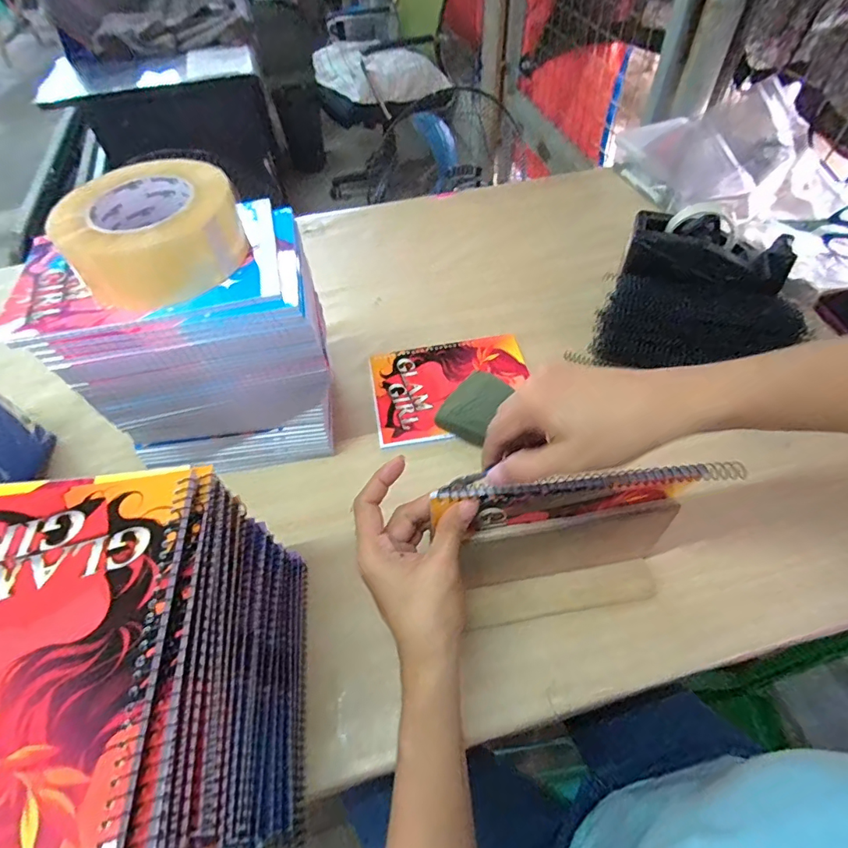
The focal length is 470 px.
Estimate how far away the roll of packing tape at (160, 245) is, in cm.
36.7
